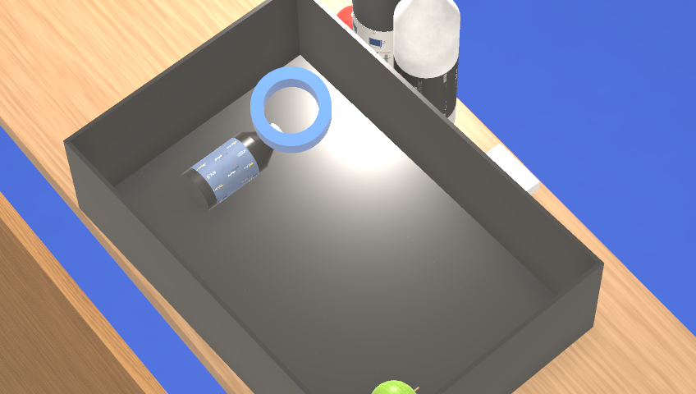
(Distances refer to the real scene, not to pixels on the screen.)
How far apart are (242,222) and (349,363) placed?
0.26 meters

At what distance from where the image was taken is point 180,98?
2.88 m

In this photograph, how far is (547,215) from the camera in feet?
8.81

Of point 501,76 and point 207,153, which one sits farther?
point 501,76

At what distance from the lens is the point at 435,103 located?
113.08 inches

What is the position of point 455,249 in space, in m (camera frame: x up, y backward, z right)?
(-0.072, -2.853, 0.146)

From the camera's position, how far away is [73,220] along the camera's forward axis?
13.063ft

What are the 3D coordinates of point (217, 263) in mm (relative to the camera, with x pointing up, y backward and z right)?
(-90, -2848, -177)

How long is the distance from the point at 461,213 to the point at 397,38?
26.9 centimetres

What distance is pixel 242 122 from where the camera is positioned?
9.736 feet

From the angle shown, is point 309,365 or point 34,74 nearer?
point 309,365

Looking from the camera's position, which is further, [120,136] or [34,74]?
[34,74]

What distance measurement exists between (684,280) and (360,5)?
4.227 feet

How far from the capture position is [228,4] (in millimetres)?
3080

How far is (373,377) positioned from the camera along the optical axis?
2754 mm

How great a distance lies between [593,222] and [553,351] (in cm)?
123.9

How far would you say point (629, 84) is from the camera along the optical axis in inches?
162.32

